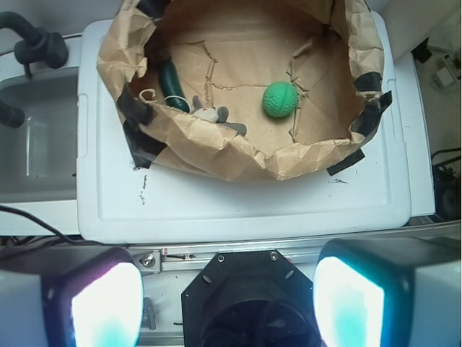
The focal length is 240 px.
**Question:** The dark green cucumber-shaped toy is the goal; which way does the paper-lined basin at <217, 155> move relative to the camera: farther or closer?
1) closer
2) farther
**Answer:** 2

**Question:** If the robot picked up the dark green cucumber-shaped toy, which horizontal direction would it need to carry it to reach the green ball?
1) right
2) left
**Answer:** 1

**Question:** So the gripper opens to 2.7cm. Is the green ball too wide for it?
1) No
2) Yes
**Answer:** 2

